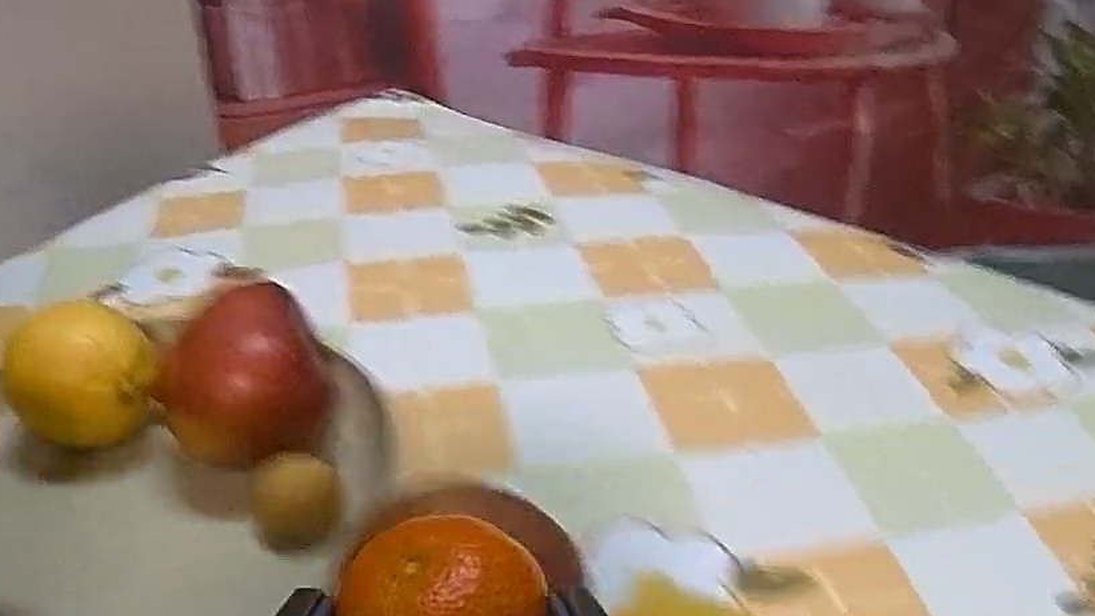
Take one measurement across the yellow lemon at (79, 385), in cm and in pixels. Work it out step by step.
Physical span ≈ 5.3 cm
Edges: (79, 300), (79, 448)
Span in the image = 448 - 300 = 148 px
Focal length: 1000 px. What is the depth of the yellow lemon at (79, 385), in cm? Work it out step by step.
Distance from the camera = focal length * physical span / span in the image = 1000 * 5.3 / 148 = 35.8 cm
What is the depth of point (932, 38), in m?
0.867
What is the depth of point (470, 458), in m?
0.344
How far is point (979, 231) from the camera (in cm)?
98.5
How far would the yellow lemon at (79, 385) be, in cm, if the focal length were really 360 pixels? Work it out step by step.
Distance from the camera = focal length * physical span / span in the image = 360 * 5.3 / 148 = 12.9 cm
